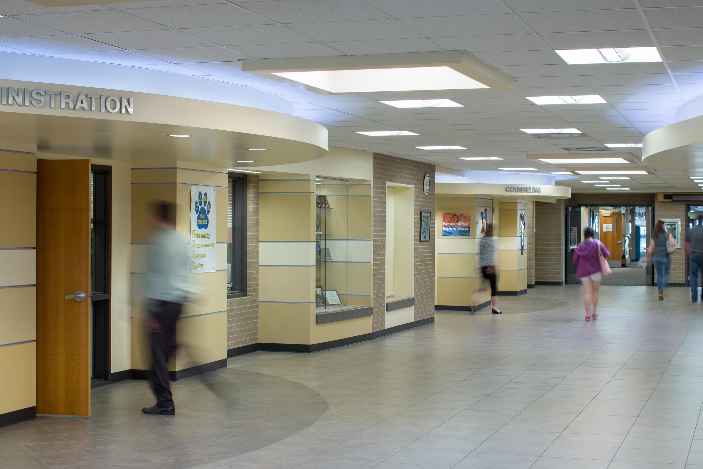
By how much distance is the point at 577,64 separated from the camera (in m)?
4.97

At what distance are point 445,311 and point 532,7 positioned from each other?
11.7 m

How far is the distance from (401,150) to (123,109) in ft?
20.9

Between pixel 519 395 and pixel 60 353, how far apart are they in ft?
14.0

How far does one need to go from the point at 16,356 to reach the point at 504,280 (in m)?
14.2

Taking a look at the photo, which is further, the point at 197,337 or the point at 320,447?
the point at 197,337

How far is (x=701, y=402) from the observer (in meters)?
6.32

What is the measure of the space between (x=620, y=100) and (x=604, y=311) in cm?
865

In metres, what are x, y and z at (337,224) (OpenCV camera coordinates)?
(-0.21, -0.16, 10.47)

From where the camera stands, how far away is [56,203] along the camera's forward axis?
5875 millimetres

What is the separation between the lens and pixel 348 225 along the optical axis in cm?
1063

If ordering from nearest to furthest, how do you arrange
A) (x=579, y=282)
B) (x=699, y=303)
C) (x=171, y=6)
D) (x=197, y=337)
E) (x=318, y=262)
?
(x=171, y=6), (x=197, y=337), (x=318, y=262), (x=699, y=303), (x=579, y=282)

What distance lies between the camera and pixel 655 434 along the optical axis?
5254 mm

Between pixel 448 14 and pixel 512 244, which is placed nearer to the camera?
pixel 448 14

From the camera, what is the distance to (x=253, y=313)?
9320mm

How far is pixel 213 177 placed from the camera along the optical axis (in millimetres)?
7836

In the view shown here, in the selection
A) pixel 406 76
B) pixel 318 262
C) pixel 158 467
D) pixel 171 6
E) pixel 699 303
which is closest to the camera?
pixel 171 6

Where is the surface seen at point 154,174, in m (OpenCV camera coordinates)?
(-2.12, -0.64, 7.38)

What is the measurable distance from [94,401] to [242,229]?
336 cm

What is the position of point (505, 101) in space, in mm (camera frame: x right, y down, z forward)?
(1435, -1240, 6387)

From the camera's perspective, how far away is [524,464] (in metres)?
4.56

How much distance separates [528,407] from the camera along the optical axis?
6180 mm
